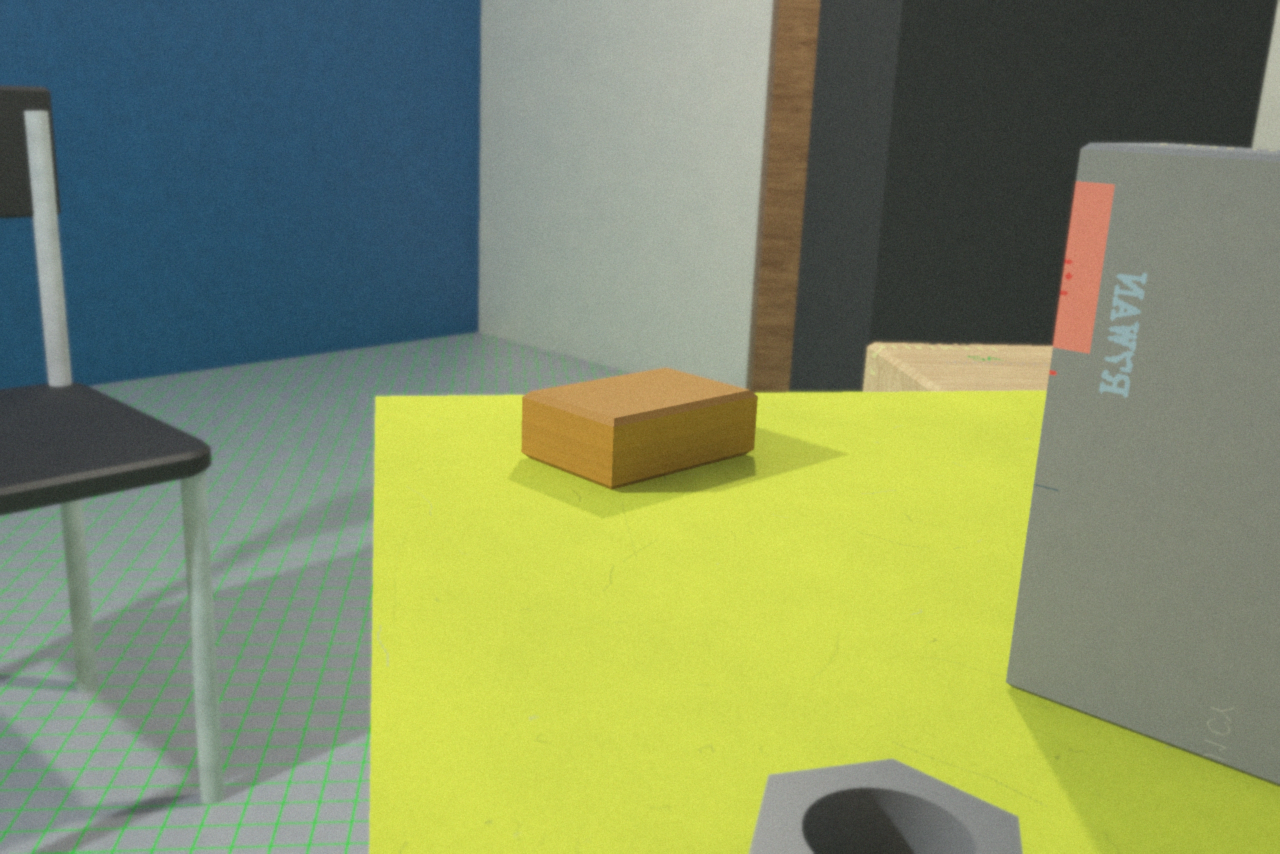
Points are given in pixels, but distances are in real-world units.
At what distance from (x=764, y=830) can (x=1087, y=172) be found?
9.5cm

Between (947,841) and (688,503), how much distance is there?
0.437 ft

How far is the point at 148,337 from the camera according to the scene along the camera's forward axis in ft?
11.456

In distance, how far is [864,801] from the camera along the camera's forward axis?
4.93 inches

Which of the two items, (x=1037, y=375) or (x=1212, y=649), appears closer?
(x=1212, y=649)

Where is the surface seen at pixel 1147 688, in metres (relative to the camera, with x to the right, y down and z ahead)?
(0.070, 0.036, 0.162)

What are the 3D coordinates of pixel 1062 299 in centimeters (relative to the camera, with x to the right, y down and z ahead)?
(5.7, -1.7, 16.1)

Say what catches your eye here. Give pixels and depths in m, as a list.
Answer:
- block (637,426): 0.256 m

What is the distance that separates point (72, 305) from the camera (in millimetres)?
3315

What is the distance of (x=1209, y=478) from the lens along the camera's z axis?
0.152 m

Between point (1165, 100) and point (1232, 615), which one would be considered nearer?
point (1232, 615)

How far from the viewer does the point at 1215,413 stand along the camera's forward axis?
150 mm

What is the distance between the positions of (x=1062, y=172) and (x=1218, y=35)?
9.16 inches

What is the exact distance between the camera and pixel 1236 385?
0.148 meters

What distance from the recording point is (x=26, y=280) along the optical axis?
3213mm

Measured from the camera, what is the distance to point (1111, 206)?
0.154 meters

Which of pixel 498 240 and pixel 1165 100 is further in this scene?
pixel 498 240

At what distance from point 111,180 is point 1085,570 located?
140.89 inches
